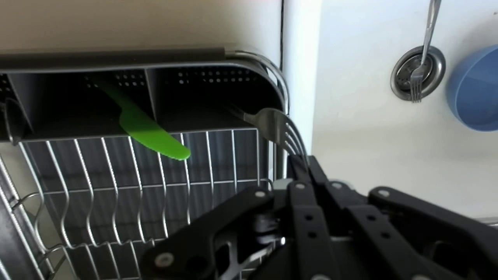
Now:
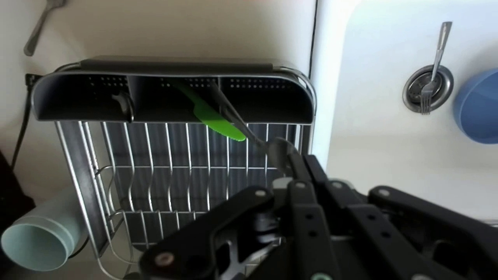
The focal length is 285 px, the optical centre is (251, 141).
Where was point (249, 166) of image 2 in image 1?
[215, 180]
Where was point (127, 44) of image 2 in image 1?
[42, 35]
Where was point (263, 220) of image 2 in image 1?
on the gripper
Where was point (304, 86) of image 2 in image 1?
[269, 75]
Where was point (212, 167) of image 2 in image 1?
[169, 184]
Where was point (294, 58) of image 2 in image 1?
[259, 42]
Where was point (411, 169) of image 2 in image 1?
[404, 164]
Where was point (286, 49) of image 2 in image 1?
[249, 32]
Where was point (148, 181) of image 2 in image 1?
[89, 207]
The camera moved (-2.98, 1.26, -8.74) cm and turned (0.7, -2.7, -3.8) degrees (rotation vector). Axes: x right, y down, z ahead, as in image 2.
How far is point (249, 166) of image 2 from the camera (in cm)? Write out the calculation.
Match in image 1: (215, 180)
Lens distortion: small
Corrected for the turn = (215, 180) rotated by (-0.7, 2.7, 3.8) degrees = (226, 181)
Shift in x = 226 - 249 = -23 px
Pixels from centre = 226 - 251 = -25 px
Depth = (focal length * move right - pixels from centre * move ahead) / shift = (285 * (-2.98) - (-25) * (-8.74)) / (-23) = (-849.3 - 218.5) / (-23) = -1067.8 / (-23) = 46.4 cm
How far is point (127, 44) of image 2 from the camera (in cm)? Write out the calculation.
Match in image 1: (42, 35)
Lens distortion: small
Corrected for the turn = (42, 35) rotated by (-0.7, 2.7, 3.8) degrees = (70, 30)
Shift in x = 70 - 127 = -57 px
Pixels from centre = 70 - 251 = -181 px
Depth = (focal length * move right - pixels from centre * move ahead) / shift = (285 * (-2.98) - (-181) * (-8.74)) / (-57) = (-849.3 - 1581.94) / (-57) = -2431.24 / (-57) = 42.7 cm
